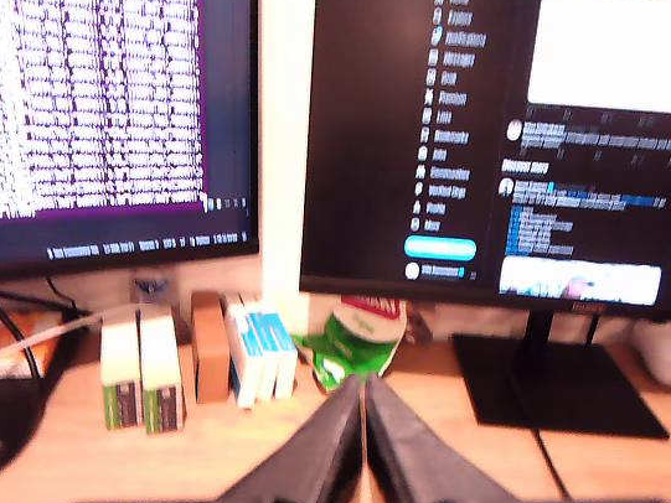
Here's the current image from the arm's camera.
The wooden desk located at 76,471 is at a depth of 0.44 m.
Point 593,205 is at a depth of 0.51 m.
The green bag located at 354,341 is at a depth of 0.63 m.
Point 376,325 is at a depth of 0.62 m.
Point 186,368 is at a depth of 0.59 m.
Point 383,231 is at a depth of 0.52 m.
